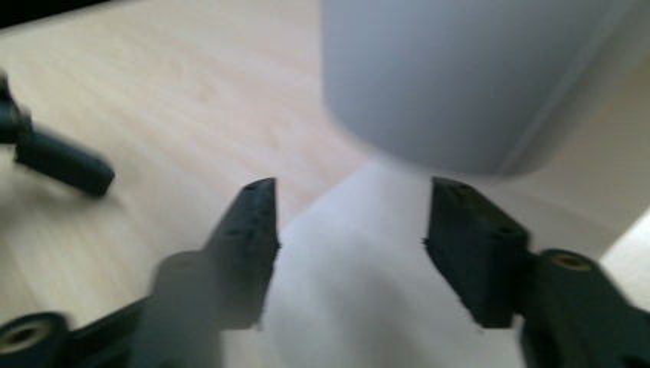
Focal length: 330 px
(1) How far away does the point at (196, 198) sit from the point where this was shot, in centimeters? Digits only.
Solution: 18
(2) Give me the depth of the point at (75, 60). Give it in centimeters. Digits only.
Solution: 31
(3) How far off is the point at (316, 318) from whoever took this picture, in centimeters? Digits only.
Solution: 12
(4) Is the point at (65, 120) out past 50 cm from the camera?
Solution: no
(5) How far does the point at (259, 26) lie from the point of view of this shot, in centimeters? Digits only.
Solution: 35
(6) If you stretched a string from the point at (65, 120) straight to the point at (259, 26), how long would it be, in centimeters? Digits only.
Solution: 21
